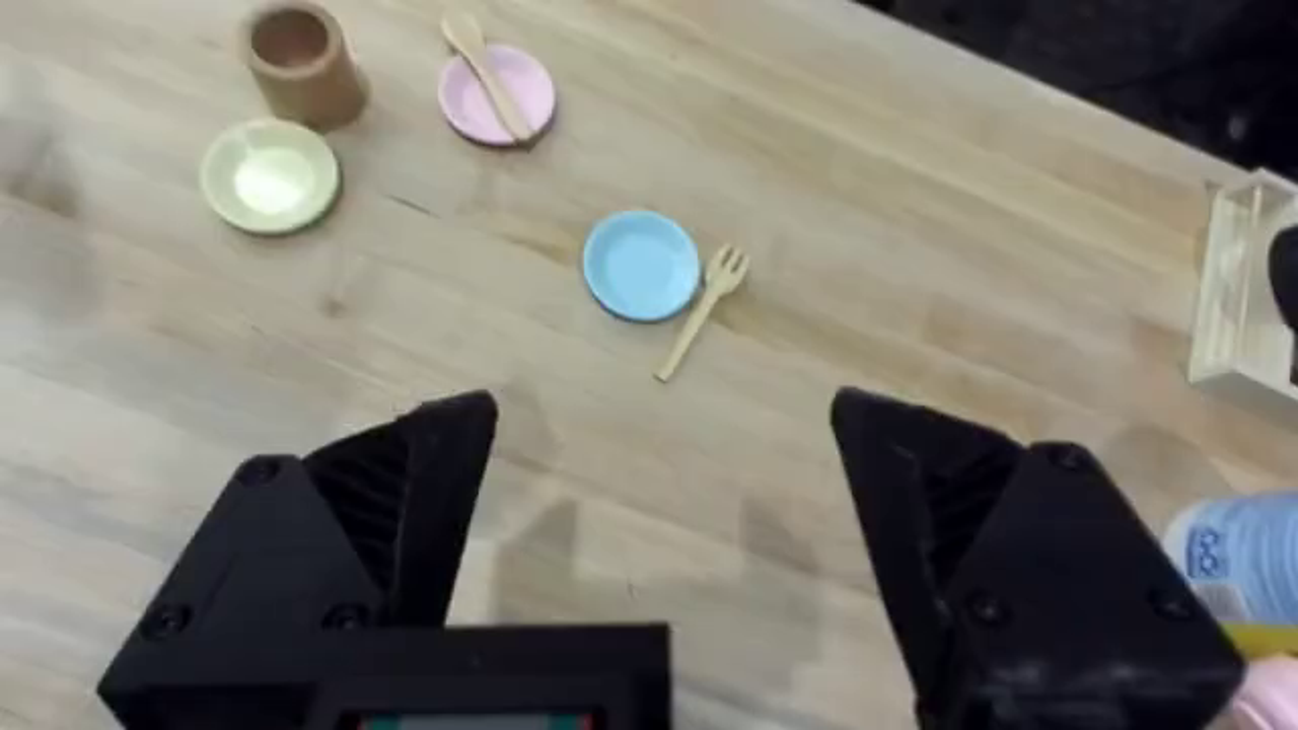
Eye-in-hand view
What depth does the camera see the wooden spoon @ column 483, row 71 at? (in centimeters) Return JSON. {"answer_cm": 51.9}
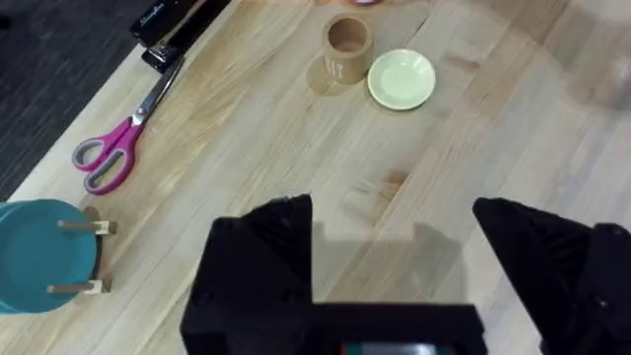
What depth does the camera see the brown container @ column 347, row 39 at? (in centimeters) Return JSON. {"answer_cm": 43.1}
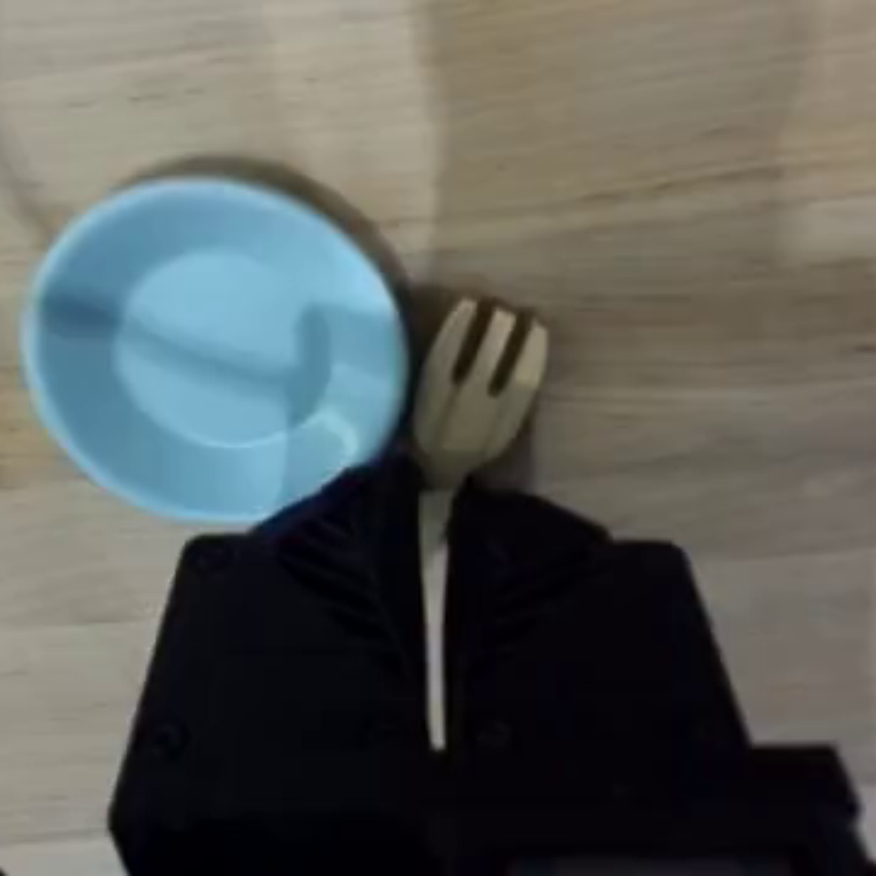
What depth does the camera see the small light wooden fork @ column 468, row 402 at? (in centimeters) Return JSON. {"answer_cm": 20.1}
